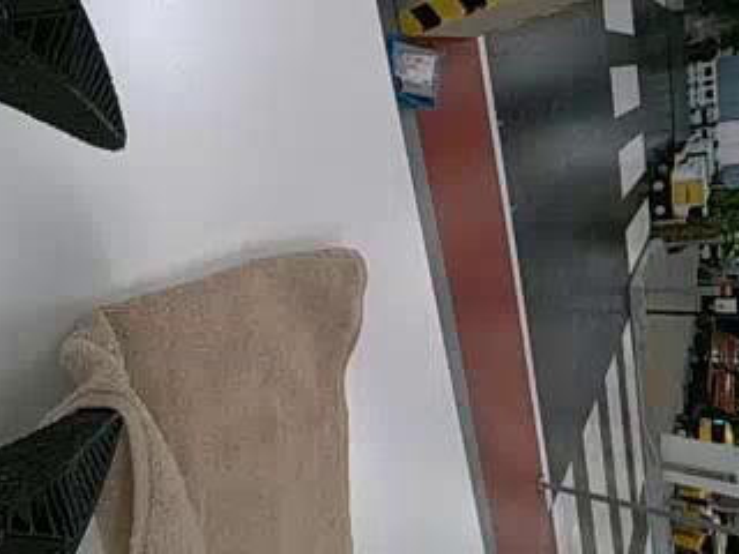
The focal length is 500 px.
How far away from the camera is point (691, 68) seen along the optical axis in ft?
41.14

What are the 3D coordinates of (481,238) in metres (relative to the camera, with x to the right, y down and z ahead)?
(0.589, -0.203, 2.728)

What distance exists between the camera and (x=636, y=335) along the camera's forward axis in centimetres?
629.3

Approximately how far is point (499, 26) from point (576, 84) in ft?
7.86

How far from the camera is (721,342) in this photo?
37.176 ft

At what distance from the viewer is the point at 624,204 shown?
6.23 metres

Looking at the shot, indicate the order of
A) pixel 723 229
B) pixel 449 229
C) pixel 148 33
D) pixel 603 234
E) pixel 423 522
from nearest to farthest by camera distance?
pixel 148 33, pixel 423 522, pixel 449 229, pixel 603 234, pixel 723 229

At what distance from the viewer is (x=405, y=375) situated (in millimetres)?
540

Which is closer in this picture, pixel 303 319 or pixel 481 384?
pixel 303 319

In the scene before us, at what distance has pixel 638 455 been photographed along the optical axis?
6.25 metres

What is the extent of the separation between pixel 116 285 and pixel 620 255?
6328 mm

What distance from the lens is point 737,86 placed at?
12269mm

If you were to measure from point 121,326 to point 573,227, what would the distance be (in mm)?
4433

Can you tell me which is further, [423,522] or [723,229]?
[723,229]

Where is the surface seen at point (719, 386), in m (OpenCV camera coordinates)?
(6.595, 2.080, 10.050)

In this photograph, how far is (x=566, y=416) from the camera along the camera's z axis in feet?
13.00

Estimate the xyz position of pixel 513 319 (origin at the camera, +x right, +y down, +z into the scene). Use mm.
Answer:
(861, 257, 3104)

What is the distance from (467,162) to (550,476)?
2344 mm

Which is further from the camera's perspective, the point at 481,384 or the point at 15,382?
the point at 481,384

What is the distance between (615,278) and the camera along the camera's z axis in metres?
5.62

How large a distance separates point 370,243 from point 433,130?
6.395ft

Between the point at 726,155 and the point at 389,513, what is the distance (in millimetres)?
15330

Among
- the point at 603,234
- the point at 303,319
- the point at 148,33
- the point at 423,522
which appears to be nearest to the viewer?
the point at 148,33
